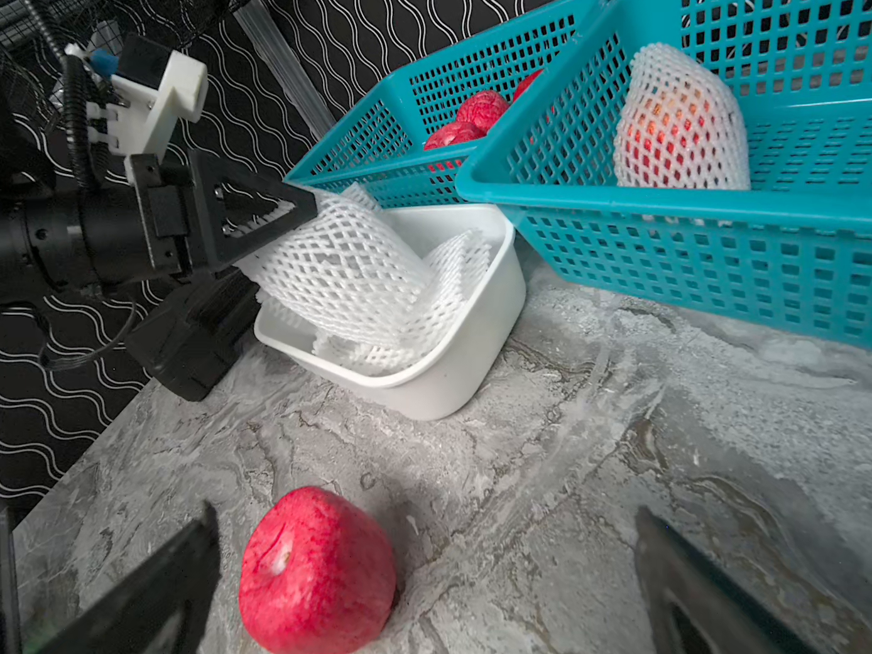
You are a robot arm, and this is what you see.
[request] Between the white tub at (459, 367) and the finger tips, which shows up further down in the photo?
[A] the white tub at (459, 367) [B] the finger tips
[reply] [B] the finger tips
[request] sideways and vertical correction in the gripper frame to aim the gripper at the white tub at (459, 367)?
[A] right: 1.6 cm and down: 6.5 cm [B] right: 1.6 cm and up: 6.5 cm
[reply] [A] right: 1.6 cm and down: 6.5 cm
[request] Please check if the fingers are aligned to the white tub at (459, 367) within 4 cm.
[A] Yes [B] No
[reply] [B] No
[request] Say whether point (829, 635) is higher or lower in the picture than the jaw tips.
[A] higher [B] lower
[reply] [B] lower
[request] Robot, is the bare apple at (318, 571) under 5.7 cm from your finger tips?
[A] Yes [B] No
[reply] [B] No
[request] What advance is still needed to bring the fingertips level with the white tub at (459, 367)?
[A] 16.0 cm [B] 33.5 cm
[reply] [A] 16.0 cm
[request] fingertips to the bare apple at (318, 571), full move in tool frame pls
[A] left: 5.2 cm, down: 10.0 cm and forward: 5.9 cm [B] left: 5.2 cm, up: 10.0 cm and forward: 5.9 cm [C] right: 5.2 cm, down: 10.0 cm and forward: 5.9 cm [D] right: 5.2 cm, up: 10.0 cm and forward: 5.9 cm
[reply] [A] left: 5.2 cm, down: 10.0 cm and forward: 5.9 cm
